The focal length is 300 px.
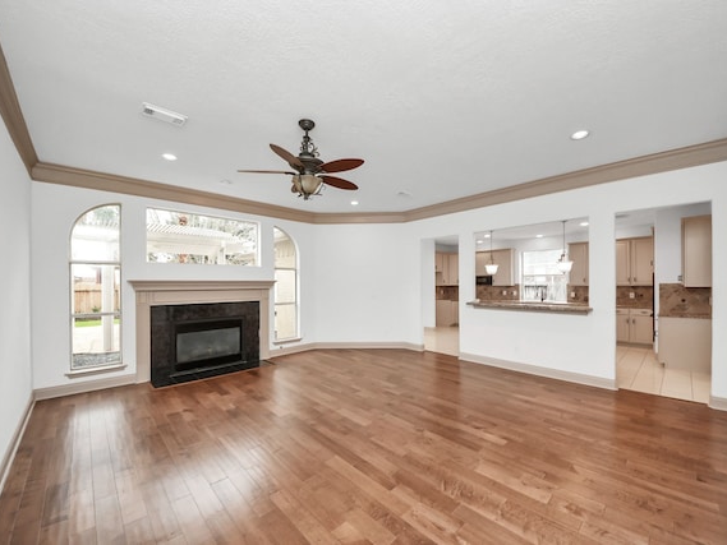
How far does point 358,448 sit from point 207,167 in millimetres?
3665

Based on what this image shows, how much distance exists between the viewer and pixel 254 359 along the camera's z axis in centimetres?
539

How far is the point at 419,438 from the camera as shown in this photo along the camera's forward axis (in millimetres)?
2734

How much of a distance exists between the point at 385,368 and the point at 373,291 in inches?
73.8

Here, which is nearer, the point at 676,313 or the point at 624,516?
the point at 624,516

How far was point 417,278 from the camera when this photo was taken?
20.2 feet

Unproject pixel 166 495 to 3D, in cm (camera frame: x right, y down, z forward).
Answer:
(-133, 151, 202)

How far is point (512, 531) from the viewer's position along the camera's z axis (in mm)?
1708

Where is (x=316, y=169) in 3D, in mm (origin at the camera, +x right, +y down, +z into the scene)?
(-415, -898, 2627)

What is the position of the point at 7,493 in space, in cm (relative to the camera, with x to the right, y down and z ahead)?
(-244, 152, 205)

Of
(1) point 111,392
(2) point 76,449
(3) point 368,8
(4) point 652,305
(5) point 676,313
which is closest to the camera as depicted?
(3) point 368,8

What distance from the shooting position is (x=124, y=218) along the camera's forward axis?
4257 mm

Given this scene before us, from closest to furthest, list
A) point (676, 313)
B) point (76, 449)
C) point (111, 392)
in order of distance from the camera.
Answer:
point (76, 449) < point (111, 392) < point (676, 313)

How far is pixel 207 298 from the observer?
4.94 m

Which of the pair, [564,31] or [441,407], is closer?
[564,31]

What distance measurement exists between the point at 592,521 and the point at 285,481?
194 centimetres

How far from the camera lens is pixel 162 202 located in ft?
15.1

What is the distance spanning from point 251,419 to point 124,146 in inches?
127

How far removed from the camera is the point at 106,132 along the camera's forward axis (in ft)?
9.58

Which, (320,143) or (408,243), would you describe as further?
(408,243)

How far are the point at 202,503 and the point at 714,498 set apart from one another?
332 cm

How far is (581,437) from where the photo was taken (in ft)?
9.03

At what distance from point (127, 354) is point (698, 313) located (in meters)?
8.57
